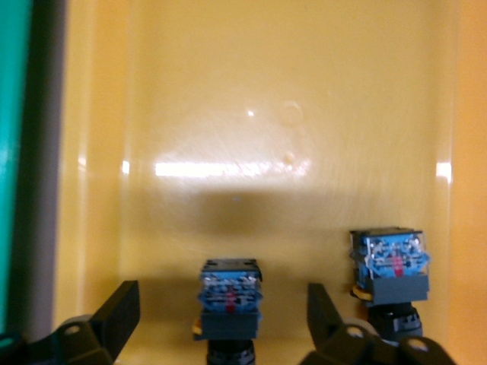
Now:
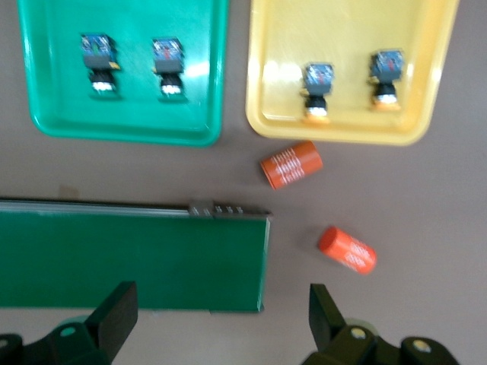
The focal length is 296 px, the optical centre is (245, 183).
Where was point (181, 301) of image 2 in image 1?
out of view
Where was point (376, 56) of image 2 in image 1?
[360, 240]
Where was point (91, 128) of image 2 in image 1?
out of view
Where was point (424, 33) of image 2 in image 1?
[459, 182]
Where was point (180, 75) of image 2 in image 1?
out of view
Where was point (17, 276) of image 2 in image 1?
out of view
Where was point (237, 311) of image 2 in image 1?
out of view
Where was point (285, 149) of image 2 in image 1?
out of view
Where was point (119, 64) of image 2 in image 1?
out of view
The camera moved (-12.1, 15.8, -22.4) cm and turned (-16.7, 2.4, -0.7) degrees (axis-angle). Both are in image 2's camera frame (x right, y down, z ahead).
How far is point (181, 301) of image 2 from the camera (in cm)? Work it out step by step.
In image 1: out of view, so can't triangulate
Depth ≈ 42.6 cm
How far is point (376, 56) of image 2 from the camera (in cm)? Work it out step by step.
In image 1: (360, 240)
Lens distortion: small
With the camera's turn undone = (360, 240) rotated by (16.7, -2.4, 0.7) degrees = (344, 154)
Shift in y = 154 − 56 = 98 px
Pixels from centre = 154 − 183 = -29 px
Depth = (focal length × move down − pixels from centre × move ahead) / shift = (296 × 15.8 − (-29) × (-22.4)) / 98 = (4676.8 − 649.6) / 98 = 4027.2 / 98 = 41.1 cm
